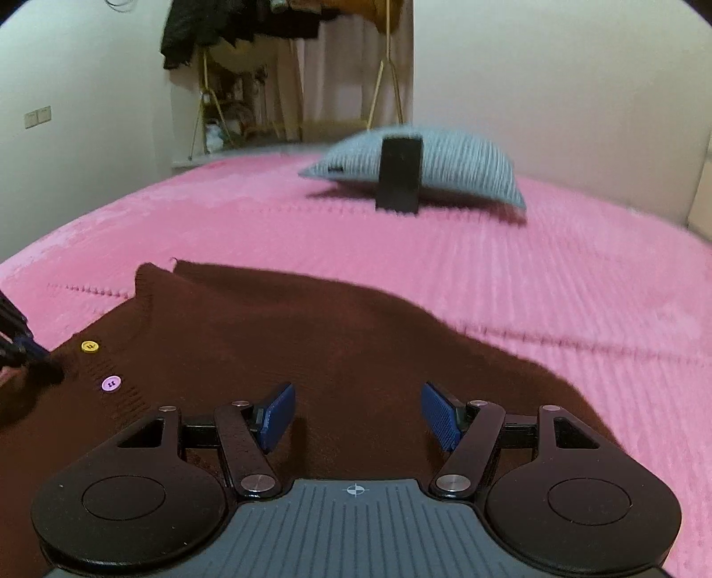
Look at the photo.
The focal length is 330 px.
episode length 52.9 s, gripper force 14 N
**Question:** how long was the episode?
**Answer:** 52.9 s

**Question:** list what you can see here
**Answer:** Brown cloth, two buttons, a bed, a pillow, a black rectangular object, a rack with hanging clothes, a wall switch and the gripper.

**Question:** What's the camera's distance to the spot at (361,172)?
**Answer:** Approx. 59.2 cm.

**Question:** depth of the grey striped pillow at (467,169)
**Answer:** Approx. 51.2 cm.

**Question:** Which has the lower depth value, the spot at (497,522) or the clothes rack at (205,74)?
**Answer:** The spot at (497,522).

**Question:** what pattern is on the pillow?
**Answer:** Stripes

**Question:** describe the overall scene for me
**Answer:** The gripper is over a bed with a pink cover, and a dark brown garment or cloth with two buttons is spread out in front of it. A blue-grey pillow with a black rectangular object against it sits further back. Behind the bed, clothes hang from a gold-coloured rack near pale walls.

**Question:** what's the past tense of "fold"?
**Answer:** Folded

